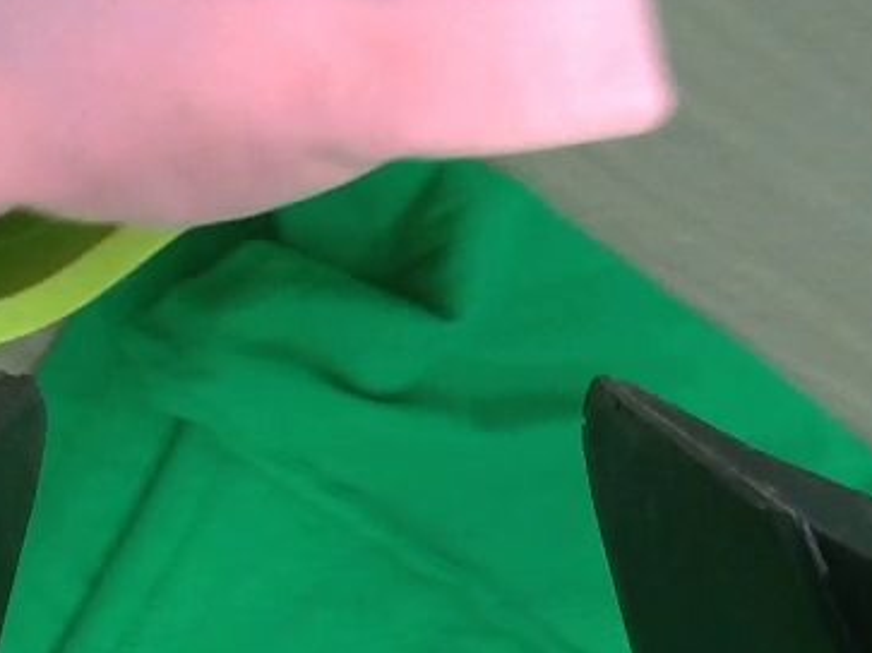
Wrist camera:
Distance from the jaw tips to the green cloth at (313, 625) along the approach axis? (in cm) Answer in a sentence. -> Along the tool axis, the green cloth sits beyond the tool tip by 2.3 centimeters.
